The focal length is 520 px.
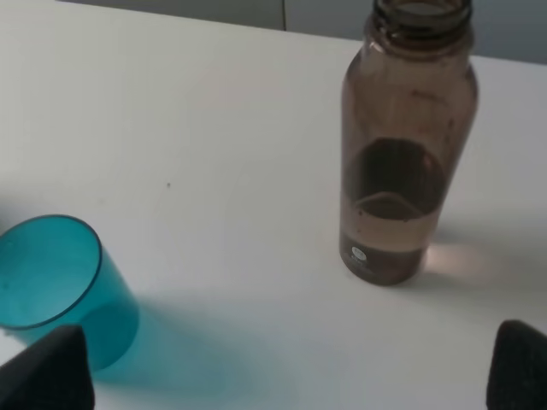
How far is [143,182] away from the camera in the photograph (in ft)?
1.40

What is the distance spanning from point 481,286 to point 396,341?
2.91 inches

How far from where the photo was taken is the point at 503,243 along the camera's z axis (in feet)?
1.25

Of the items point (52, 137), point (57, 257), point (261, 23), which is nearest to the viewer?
point (57, 257)

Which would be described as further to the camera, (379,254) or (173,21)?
(173,21)

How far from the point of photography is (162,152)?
444 millimetres

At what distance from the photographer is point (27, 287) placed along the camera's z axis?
1.061 feet

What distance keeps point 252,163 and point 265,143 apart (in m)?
0.02

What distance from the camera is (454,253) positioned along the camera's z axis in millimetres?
380

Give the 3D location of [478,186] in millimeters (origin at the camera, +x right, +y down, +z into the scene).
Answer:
(158, -16, 410)

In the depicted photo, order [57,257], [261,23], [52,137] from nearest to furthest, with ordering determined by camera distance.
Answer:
[57,257]
[52,137]
[261,23]

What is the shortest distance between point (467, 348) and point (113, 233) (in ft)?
0.88

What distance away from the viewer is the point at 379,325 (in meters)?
0.35

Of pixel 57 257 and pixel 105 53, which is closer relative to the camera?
pixel 57 257

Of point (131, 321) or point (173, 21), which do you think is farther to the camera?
point (173, 21)

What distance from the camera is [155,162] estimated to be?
43.8 cm

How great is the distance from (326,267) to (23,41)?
0.39 m

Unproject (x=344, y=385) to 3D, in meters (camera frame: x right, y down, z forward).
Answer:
(0.044, 0.113, 0.332)

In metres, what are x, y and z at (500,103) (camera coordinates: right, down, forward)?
(0.194, -0.089, 0.454)

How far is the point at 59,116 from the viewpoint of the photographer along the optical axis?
0.47 m

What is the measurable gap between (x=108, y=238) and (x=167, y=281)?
6.2 centimetres

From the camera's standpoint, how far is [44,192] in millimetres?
430

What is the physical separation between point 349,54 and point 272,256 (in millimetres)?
225
